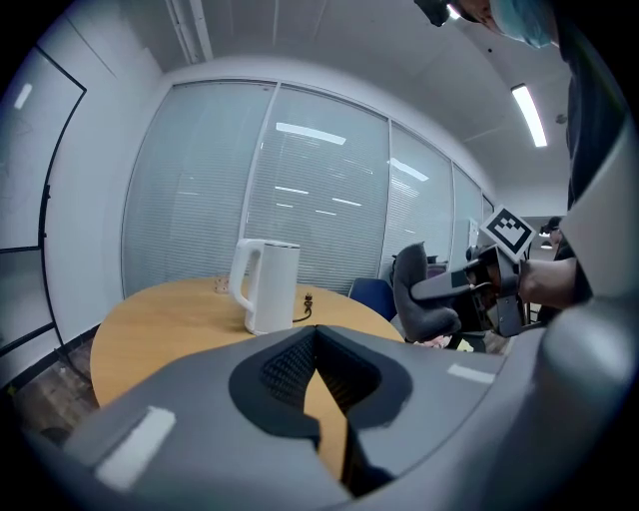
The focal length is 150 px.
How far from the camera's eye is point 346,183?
1.082 m

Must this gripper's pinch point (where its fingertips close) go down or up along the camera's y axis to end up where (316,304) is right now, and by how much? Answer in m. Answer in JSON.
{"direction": "down", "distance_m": 0.175}

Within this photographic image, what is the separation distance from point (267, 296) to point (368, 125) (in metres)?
1.595

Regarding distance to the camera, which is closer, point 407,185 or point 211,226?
point 211,226

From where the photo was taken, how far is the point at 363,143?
109.1cm

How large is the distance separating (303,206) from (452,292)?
3.260ft

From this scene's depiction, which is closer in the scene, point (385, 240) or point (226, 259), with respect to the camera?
point (226, 259)

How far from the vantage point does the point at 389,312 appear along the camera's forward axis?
105.8cm

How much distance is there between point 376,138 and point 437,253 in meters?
1.332

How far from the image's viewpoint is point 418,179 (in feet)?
4.158

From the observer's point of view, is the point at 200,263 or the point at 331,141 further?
the point at 331,141

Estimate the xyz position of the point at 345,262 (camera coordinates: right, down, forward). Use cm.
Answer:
(20.5, 6.6, 113.0)

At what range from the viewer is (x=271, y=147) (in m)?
0.923

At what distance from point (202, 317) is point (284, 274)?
0.304 meters

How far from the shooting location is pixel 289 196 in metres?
0.990

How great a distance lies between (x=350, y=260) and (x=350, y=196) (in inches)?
19.69

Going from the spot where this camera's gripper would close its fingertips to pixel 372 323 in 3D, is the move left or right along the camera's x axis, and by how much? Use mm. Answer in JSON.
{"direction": "right", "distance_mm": 198}

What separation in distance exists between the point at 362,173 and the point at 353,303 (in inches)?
39.40

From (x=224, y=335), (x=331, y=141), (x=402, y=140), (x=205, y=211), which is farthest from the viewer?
(x=402, y=140)

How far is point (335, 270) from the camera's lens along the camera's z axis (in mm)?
1115

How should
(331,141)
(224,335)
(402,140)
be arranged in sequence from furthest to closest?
(402,140), (331,141), (224,335)

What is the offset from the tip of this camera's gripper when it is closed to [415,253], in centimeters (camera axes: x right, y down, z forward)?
(12.8, -5.5, 8.1)

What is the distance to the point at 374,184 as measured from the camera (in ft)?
3.747

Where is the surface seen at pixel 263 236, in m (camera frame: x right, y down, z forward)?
(-0.373, -0.122, 0.970)

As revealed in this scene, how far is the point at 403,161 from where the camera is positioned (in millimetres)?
1207

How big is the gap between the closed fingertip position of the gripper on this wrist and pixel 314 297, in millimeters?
664

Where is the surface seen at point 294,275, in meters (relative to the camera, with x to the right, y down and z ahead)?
(-0.067, 0.059, 0.400)
